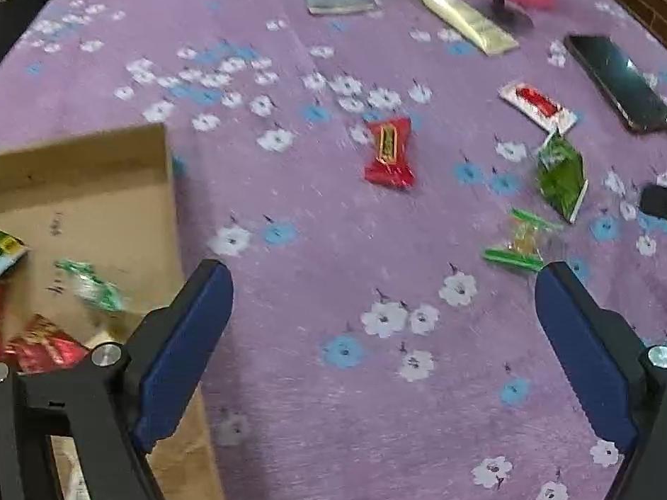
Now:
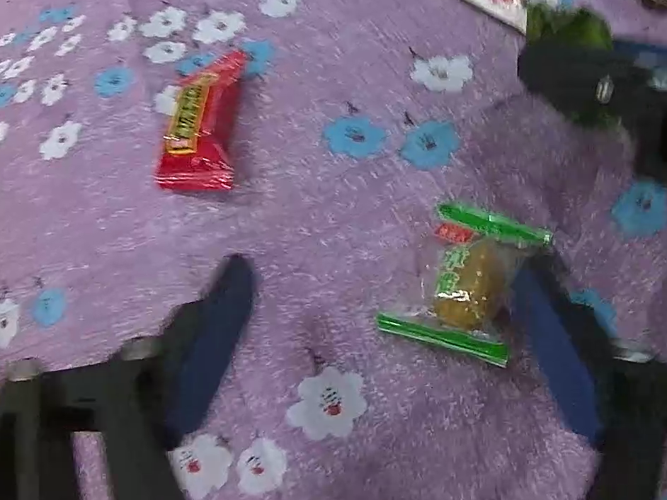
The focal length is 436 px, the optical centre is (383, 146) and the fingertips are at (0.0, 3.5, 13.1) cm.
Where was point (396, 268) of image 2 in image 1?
[491, 233]
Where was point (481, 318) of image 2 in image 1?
[534, 250]
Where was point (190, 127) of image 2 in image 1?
[391, 152]
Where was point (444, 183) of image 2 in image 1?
[512, 202]
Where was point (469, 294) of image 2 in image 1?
[528, 240]
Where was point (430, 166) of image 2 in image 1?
[505, 193]
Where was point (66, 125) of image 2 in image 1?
[279, 131]
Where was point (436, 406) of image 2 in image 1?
[509, 295]
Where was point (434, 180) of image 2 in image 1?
[508, 199]
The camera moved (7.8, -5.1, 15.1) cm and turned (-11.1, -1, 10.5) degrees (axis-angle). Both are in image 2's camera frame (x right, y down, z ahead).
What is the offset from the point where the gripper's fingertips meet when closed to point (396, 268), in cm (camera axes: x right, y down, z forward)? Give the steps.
Same point in image 1: (491, 233)
Lens distortion: small
Corrected for the turn = (491, 233) rotated by (11.1, 1, -10.5) degrees = (504, 127)
Parallax in y = 127 - 268 = -141 px
Pixels from centre = 127 - 146 = -19 px
Depth = (focal length · move down - pixels from centre · move ahead) / parallax = (436 · (-5.1) - (-19) · 15.1) / (-141) = (-2223.6 - (-286.9)) / (-141) = -1936.7 / (-141) = 13.7 cm
Right of the camera = (x - centre x) · depth / focal length = (396 - 383) · 13.7 / 436 = 0.4 cm
Down from the camera = (y - centre y) · depth / focal length = (268 - 146) · 13.7 / 436 = 3.8 cm
From the fingertips = (right, down, depth) - fingertips = (0.4, 3.8, 13.7) - (0.0, 3.5, 13.1) = (0.4, 0.3, 0.6) cm
Between the fingers? yes
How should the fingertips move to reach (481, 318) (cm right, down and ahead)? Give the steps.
Same point in image 1: (534, 250)
Lens distortion: large, but it mostly cancels out here
Corrected for the turn = (534, 250) rotated by (11.1, 1, -10.5) degrees = (548, 135)
Parallax in y = 135 - 318 = -183 px
Pixels from centre = 135 - 146 = -11 px
Depth = (focal length · move down - pixels from centre · move ahead) / parallax = (436 · (-5.1) - (-11) · 15.1) / (-183) = (-2223.6 - (-166.1)) / (-183) = -2057.5 / (-183) = 11.2 cm
Right of the camera ≈ 2.7 cm
Down from the camera ≈ 4.8 cm
From the fingertips = (right, down, depth) - fingertips = (2.7, 4.8, 11.2) - (0.0, 3.5, 13.1) = (2.7, 1.3, -1.9) cm
Between the fingers? maybe
